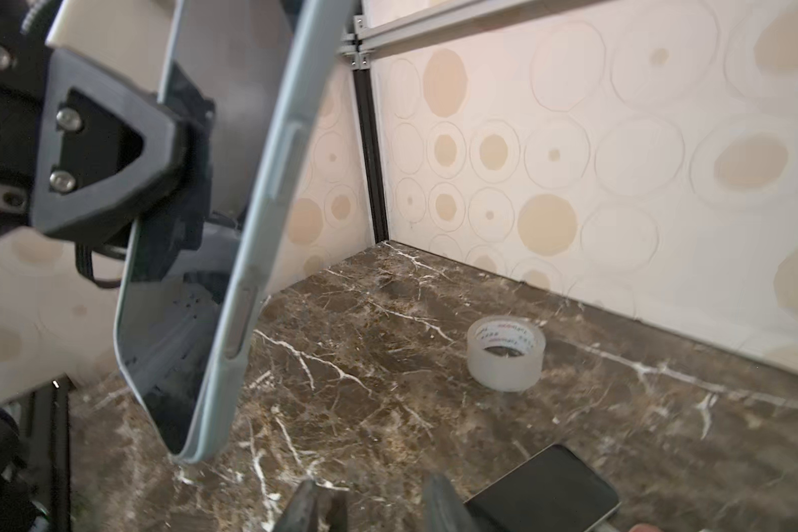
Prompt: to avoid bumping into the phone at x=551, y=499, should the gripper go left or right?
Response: left

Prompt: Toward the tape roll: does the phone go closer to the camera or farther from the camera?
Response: farther

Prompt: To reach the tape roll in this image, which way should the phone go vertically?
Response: up

